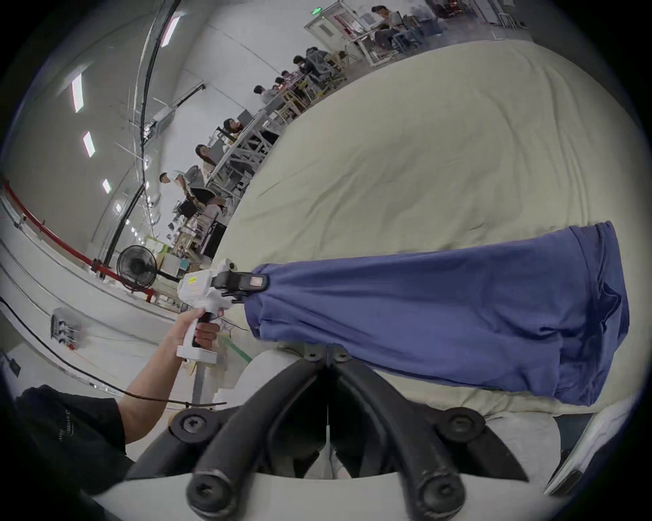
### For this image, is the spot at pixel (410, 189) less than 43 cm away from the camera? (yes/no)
yes

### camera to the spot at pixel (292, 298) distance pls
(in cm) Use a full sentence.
The z-distance from the camera to the spot at pixel (292, 298) is 31 cm.

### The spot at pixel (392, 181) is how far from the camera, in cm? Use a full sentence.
The estimated depth of the spot at pixel (392, 181) from the camera is 34 cm.

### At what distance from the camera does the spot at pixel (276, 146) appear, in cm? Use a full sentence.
Looking through the camera, the spot at pixel (276, 146) is about 115 cm away.

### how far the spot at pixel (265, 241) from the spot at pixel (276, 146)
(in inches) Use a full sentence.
From the spot at pixel (265, 241) to the spot at pixel (276, 146) it is 37 in.

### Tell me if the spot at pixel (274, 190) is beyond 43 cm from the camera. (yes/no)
yes

